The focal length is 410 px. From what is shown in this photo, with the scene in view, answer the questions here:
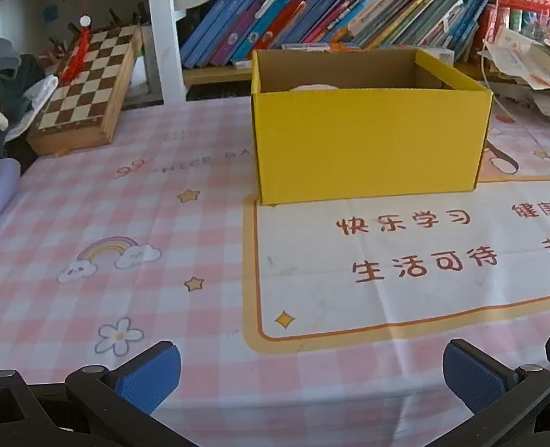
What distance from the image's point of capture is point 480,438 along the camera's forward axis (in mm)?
59

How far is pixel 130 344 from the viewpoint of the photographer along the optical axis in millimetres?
278

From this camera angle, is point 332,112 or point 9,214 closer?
point 332,112

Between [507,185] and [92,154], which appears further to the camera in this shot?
[92,154]

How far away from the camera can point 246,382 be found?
24.7 centimetres

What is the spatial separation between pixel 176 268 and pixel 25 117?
1.487 ft

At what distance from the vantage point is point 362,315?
0.940 feet

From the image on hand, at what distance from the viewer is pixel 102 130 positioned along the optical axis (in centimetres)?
56.2

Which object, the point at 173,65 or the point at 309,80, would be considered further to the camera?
the point at 173,65

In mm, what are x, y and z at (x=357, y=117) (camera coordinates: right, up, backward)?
(74, 98, -358)

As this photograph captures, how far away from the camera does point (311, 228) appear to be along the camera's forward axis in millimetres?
375

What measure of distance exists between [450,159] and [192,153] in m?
0.324

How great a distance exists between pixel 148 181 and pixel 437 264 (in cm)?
33.8

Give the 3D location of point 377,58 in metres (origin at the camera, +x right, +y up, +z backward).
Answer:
(0.138, 0.233, -0.523)

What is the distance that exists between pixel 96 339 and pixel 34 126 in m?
0.453

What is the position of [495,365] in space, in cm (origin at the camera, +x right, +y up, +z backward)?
(6.1, -3.9, -9.5)

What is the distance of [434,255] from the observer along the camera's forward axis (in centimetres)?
33.3

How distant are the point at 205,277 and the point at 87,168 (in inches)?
12.08

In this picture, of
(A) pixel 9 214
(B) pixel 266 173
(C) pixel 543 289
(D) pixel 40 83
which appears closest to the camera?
(C) pixel 543 289

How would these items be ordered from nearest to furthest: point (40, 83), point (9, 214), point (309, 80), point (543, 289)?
1. point (543, 289)
2. point (9, 214)
3. point (309, 80)
4. point (40, 83)

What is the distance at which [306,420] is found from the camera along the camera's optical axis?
0.785ft

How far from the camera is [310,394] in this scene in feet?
0.776

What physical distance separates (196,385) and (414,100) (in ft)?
0.994
